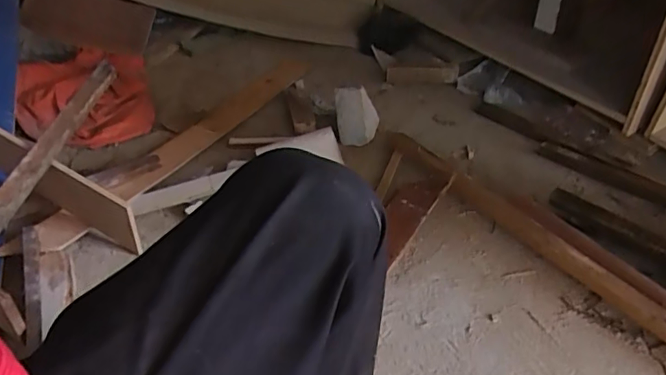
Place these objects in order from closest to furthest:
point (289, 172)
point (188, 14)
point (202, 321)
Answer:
point (202, 321) < point (289, 172) < point (188, 14)

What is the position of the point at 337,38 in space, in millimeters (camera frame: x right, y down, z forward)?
(14, -466, 1604)

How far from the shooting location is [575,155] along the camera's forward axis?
3.771 ft

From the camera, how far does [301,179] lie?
31.2 centimetres

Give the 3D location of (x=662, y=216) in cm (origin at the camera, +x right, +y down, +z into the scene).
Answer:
(65.3, 5.8, 101.8)

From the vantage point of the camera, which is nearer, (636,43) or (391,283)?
(391,283)

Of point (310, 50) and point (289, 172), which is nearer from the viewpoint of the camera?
point (289, 172)

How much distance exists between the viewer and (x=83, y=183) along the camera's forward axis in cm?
85.0

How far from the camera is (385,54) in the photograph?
63.66 inches

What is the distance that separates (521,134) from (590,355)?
0.628 m

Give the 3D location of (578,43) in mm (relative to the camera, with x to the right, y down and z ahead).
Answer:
(667, -391, 1397)

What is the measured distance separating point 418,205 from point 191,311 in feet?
2.457

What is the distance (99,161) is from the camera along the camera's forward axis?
1183 millimetres

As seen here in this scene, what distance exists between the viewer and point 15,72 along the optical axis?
1234 mm

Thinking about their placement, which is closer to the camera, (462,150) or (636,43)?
(462,150)

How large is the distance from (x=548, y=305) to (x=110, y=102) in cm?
110.7

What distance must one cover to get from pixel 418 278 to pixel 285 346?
63.1 centimetres

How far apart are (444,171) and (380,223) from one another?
2.414 feet

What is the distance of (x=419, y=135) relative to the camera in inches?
53.32

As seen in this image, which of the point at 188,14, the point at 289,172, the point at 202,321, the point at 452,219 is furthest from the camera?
the point at 188,14

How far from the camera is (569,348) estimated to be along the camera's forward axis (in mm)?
802

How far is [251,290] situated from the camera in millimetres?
296
